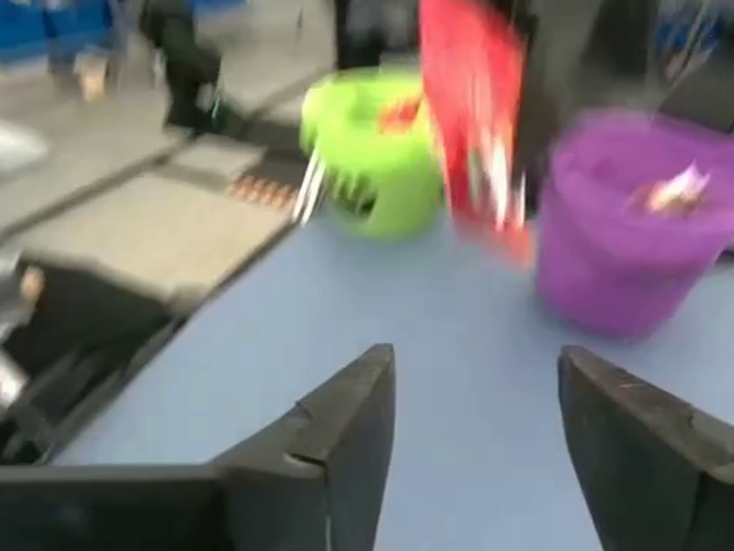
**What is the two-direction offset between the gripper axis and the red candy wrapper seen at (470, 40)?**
right by 0.1 cm, up by 7.1 cm

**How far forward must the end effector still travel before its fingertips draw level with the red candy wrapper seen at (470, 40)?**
7.4 cm

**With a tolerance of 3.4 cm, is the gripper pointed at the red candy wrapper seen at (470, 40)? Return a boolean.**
false

